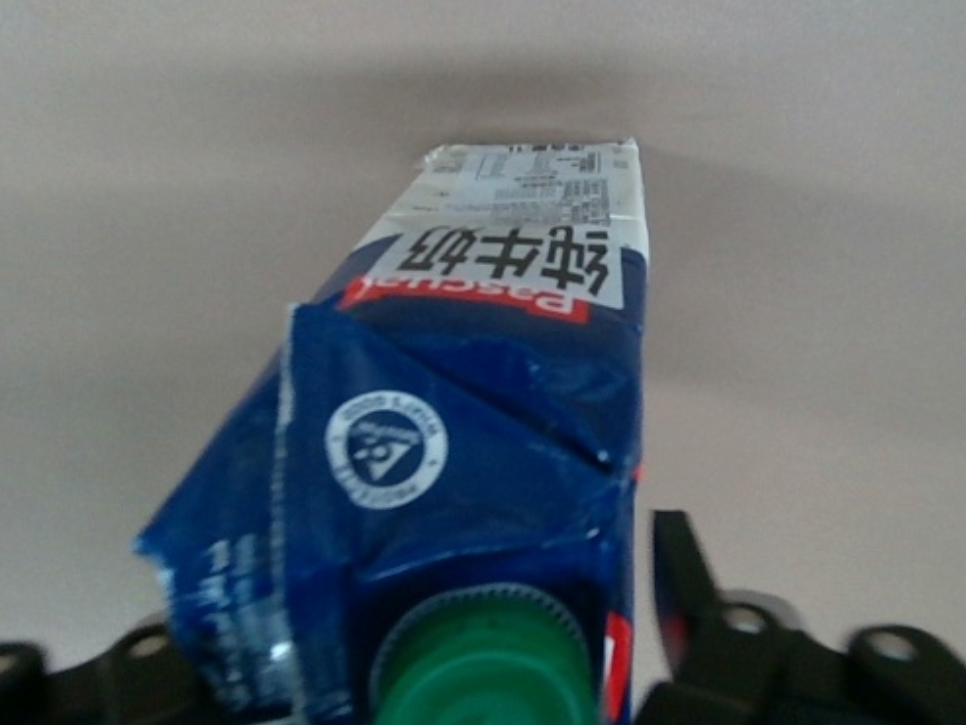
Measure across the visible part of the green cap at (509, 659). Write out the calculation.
Real size ≈ 2.7 cm
Endpoints: (377, 659), (586, 659)
Size in pixels = 586 − 377 = 209 px
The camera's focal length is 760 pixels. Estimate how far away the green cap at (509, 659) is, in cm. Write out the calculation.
Depth = focal length × real size / size in pixels = 760 × 2.7 / 209 = 9.8 cm
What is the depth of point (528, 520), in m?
0.10
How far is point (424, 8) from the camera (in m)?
0.26
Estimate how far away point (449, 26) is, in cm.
25.9
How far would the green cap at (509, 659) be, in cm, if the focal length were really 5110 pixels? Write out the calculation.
Depth = focal length × real size / size in pixels = 5110 × 2.7 / 209 = 66.0 cm
